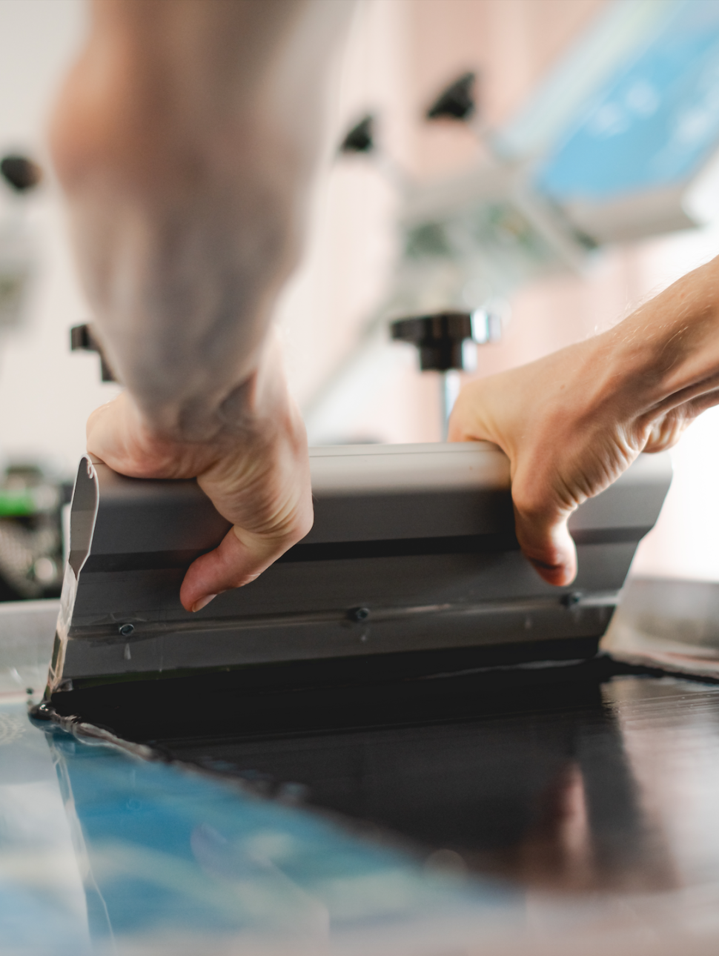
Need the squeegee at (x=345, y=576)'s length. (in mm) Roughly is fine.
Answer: Around 340 millimetres, longest side.
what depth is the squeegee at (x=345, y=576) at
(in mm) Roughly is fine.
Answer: Estimated at 812 millimetres.
